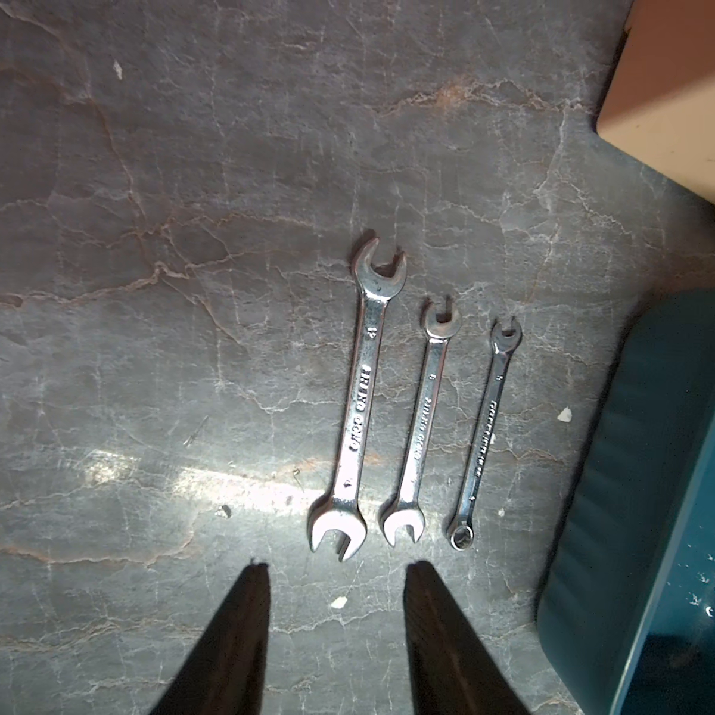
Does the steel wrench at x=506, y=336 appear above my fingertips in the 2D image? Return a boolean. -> true
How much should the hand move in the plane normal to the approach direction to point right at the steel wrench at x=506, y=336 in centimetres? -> 8.8 right, 0.1 up
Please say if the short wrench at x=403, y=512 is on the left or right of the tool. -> right
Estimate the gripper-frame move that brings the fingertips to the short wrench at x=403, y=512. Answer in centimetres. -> 3.4 right, 7.7 down, 9.1 forward
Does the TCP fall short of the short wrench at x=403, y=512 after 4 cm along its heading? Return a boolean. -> true
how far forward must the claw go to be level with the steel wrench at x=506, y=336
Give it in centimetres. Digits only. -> 13.0
